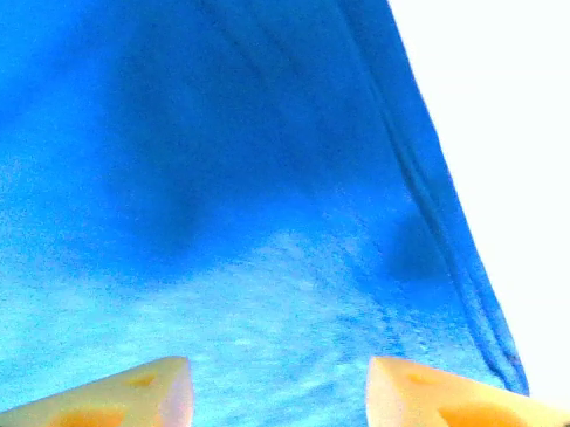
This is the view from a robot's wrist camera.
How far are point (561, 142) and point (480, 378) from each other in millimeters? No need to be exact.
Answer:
70 millimetres
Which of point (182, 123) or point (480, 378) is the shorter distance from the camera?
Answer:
That would be point (182, 123).
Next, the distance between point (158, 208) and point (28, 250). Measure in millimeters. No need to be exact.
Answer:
They're about 37 millimetres apart.
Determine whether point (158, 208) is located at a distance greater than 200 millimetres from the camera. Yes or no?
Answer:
no
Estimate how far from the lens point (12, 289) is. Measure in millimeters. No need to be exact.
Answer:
Approximately 117 millimetres.
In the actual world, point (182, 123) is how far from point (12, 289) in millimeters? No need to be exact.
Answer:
About 66 millimetres, straight-line.
